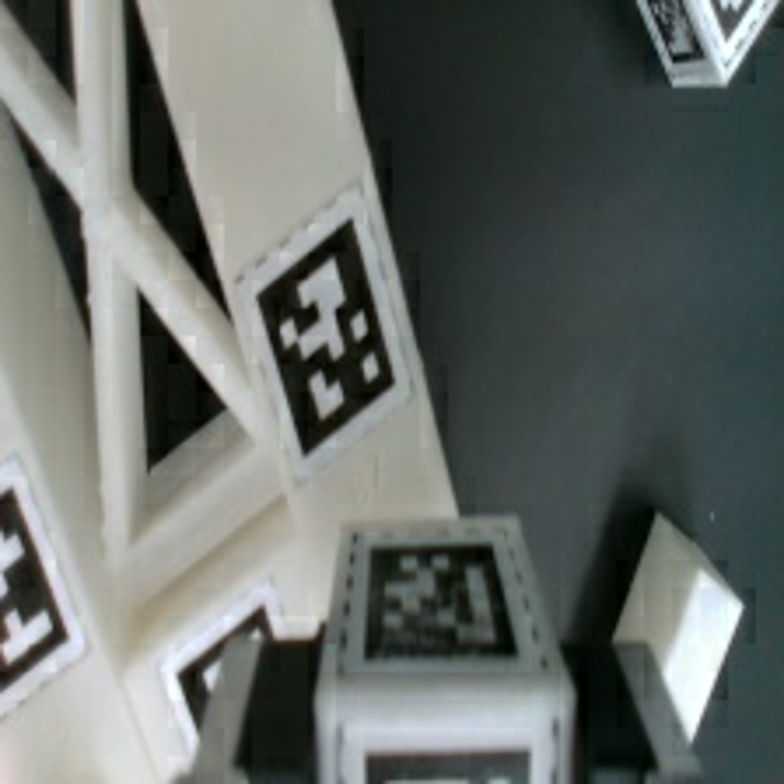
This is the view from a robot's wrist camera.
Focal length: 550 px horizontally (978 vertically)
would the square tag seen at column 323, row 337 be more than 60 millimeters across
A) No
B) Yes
A
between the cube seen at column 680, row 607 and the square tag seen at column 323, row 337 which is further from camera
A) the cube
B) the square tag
A
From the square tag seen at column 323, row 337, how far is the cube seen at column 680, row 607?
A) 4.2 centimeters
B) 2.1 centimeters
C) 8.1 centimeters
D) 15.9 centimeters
D
